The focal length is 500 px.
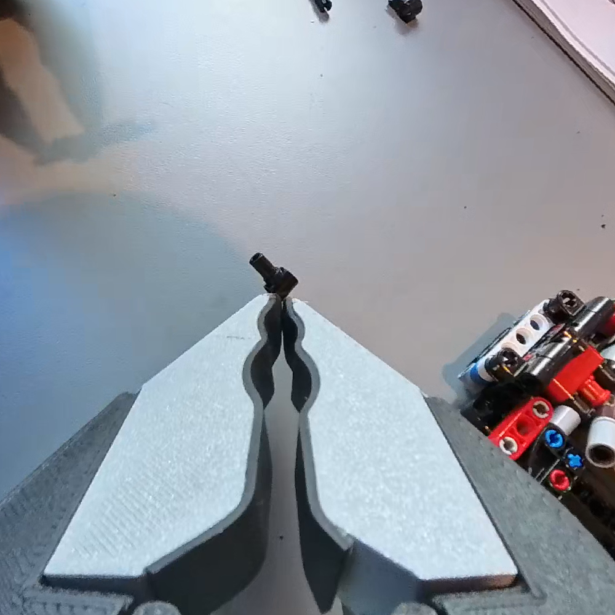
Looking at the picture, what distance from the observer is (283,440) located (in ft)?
0.51

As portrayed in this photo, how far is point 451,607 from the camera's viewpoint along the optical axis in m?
0.06

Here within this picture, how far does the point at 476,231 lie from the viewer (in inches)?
8.06

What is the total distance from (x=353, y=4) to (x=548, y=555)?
0.25m

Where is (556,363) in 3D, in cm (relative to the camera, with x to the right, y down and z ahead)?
(7.0, 1.7, 14.3)

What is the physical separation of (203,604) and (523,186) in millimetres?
208

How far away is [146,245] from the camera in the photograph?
0.17 m

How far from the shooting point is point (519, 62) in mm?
253

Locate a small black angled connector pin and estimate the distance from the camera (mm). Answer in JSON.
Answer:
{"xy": [274, 276], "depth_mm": 155}

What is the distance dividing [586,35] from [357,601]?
0.954 ft

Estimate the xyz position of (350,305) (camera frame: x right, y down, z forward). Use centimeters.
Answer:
(1.5, 0.0, 18.0)

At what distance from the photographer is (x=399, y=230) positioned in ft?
0.65

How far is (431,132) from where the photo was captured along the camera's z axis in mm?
223

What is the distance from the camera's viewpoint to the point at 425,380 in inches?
6.79
